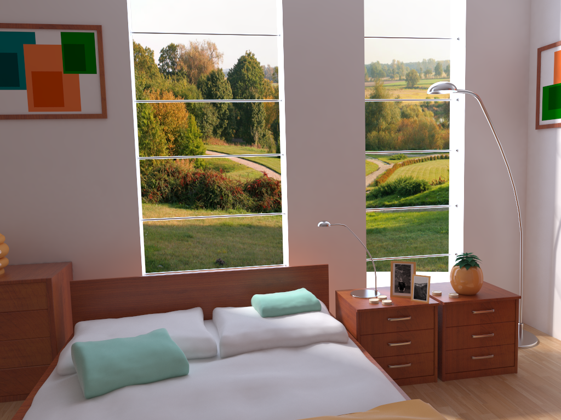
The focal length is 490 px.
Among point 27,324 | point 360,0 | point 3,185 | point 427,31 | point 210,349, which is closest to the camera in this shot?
point 210,349

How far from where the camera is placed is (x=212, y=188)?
4997 mm

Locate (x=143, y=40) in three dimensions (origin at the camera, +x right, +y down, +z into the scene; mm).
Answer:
(-1322, -1646, 4700)

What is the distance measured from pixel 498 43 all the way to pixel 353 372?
7.88ft

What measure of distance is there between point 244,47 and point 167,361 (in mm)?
3725

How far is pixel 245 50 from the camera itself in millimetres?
4922

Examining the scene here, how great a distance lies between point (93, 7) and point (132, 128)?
2.29ft

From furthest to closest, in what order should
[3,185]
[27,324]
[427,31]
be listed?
[427,31] > [3,185] > [27,324]

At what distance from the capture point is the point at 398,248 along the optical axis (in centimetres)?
514

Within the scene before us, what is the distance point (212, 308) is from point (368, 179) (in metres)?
2.84

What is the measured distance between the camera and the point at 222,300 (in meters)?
2.74

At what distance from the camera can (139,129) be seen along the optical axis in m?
4.76

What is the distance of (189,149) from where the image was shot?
193 inches

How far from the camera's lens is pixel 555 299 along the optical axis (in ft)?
10.1

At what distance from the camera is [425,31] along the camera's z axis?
489 cm

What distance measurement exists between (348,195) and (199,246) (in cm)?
237

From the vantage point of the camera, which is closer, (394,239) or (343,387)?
(343,387)

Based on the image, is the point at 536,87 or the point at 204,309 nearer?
the point at 204,309

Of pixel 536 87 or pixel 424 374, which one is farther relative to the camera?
pixel 536 87

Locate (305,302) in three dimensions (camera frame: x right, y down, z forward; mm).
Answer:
(130, 471, 2477)

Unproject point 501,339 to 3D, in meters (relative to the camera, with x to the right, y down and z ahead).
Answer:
(1.17, 0.69, 2.58)

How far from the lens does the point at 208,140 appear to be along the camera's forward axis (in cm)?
494

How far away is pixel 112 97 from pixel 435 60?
3408 mm
